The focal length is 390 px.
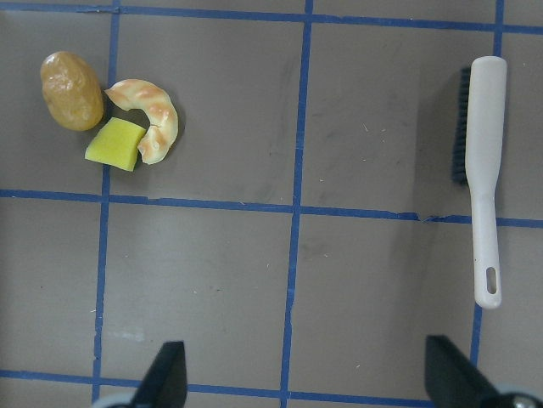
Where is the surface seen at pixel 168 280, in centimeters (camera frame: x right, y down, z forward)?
(-13.3, 9.6, 50.4)

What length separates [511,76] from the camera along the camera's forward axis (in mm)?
482

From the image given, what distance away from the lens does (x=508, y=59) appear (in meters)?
0.481

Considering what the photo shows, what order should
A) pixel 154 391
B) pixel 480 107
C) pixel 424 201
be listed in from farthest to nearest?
pixel 424 201, pixel 480 107, pixel 154 391

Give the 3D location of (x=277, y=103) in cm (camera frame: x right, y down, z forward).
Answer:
(0.7, -12.7, 49.2)

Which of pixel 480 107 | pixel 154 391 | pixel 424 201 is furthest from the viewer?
pixel 424 201

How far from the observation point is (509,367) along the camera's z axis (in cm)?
49.7

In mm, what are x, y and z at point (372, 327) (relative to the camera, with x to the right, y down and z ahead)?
(126, 155, 499)

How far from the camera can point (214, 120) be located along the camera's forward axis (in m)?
0.497

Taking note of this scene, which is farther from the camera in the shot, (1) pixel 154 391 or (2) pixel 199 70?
(2) pixel 199 70

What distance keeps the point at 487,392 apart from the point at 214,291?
0.420 meters

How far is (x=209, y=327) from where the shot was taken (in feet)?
1.656

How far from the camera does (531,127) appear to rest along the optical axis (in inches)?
19.07

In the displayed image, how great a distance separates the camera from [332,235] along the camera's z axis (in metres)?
0.497

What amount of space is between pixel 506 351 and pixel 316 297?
25.0 centimetres

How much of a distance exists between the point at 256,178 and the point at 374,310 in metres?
0.223

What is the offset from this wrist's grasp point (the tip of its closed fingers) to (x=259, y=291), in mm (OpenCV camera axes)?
(-29, 51, 341)

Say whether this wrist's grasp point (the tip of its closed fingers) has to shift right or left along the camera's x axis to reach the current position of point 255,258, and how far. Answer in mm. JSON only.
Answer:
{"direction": "left", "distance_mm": 34}

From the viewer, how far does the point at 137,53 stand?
49.8 centimetres

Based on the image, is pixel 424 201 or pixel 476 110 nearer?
pixel 476 110

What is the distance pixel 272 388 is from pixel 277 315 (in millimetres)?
95

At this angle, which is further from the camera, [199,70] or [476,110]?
[199,70]

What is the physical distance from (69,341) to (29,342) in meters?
0.053

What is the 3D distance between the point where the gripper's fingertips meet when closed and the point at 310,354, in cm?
36.9

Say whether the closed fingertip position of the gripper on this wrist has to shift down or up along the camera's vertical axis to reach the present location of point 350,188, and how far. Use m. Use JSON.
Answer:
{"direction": "up", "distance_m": 0.079}

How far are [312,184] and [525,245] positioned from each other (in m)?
0.277

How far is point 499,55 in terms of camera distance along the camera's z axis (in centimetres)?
48.1
